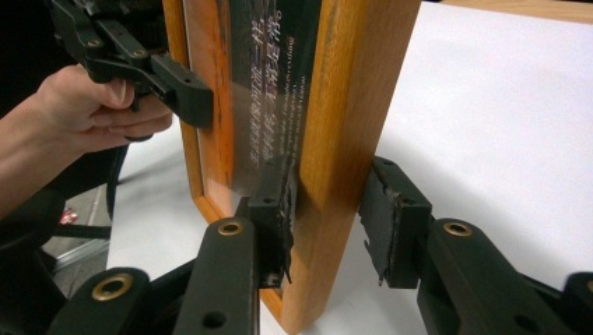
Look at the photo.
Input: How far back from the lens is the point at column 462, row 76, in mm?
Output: roughly 298 mm
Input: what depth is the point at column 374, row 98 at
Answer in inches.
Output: roughly 3.0 in
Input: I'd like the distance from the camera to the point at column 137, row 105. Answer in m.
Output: roughly 0.217 m
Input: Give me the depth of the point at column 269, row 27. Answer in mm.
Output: roughly 86 mm
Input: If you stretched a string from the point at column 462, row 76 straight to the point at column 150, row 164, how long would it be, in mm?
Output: roughly 347 mm
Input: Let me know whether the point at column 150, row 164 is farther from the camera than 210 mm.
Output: yes
